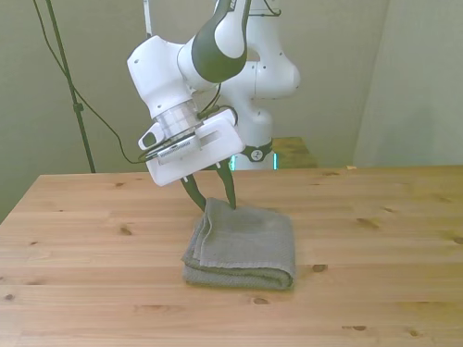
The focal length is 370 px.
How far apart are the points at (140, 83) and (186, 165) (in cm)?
17.1
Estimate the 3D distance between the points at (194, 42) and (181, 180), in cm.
25.7
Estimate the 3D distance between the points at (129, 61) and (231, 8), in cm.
20.0
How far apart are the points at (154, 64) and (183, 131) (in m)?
0.127
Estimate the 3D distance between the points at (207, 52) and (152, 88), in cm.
11.6
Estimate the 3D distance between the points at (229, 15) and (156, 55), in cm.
14.3
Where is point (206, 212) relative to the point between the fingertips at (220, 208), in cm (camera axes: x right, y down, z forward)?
-3.0, 0.8, 0.5
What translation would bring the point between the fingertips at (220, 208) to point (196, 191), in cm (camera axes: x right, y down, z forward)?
-4.8, -3.5, 0.1
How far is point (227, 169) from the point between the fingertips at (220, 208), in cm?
8.3
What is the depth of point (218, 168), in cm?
69.7
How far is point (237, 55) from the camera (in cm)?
61.9
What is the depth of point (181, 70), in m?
0.680
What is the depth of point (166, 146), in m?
0.698
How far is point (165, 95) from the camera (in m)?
0.652
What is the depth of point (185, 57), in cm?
65.5
